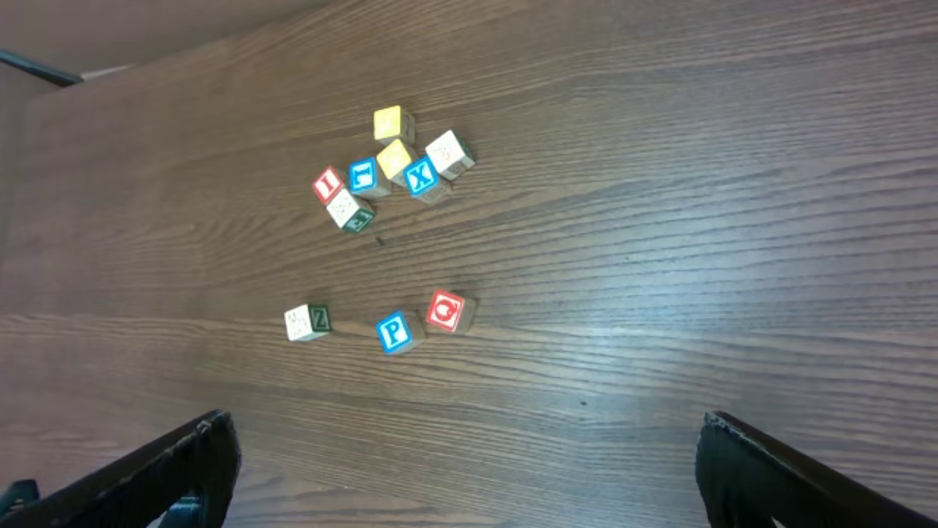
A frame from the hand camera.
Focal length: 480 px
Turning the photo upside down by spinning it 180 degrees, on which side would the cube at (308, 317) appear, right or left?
right
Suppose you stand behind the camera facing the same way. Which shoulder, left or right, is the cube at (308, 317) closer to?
left
